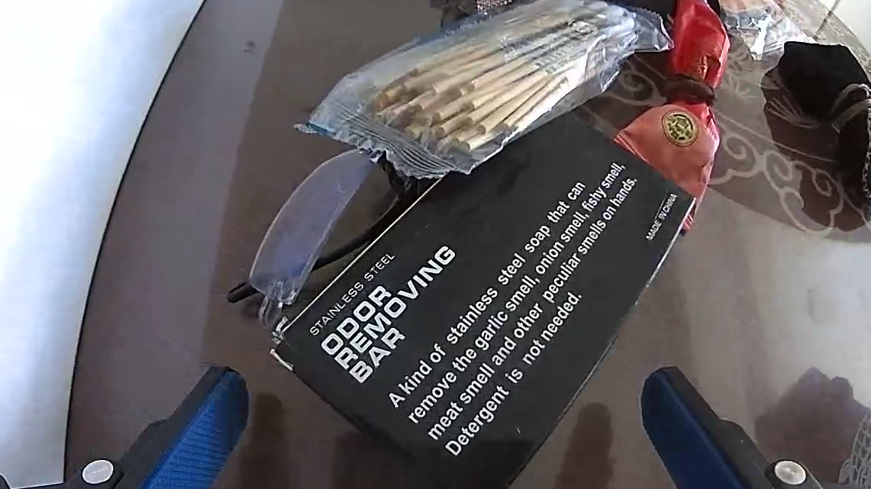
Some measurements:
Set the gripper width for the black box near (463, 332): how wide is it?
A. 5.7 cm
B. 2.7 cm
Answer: A. 5.7 cm
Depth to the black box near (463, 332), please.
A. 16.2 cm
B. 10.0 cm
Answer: B. 10.0 cm
